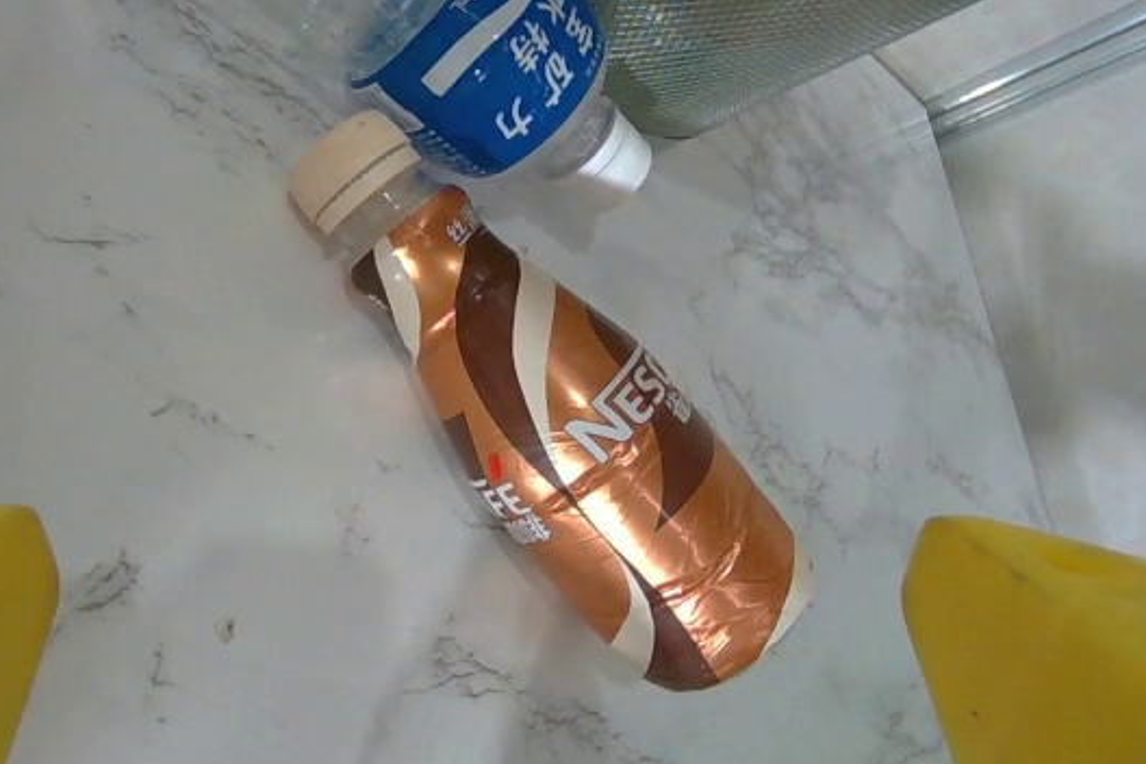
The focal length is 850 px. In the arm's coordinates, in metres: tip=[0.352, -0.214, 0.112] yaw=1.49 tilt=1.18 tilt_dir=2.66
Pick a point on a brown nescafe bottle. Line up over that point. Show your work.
Brown nescafe bottle: pixel (591, 456)
Spot straight below the gripper: (115, 628)
Gap right in the image ≈ 0.082 m
Gap up in the image ≈ 0.041 m
Image right, in the arm's axes = (cos(yaw), sin(yaw)) = (cos(1.49), sin(1.49)) = (0.081, 0.997)
Image up, in the arm's axes = (-sin(yaw), cos(yaw)) = (-0.997, 0.081)
Move = gap right × image right + gap up × image up = 0.082 × (0.081, 0.997) + 0.041 × (-0.997, 0.081) = (-0.034, 0.085) m
Goal = tip + move = (0.352, -0.214) + (-0.034, 0.085) = (0.318, -0.129) m
Length of the move = √((-0.034)² + 0.085²) = 0.092 m
Lined up already (within 0.02 m)? 0.092 ≥ 0.02, so no
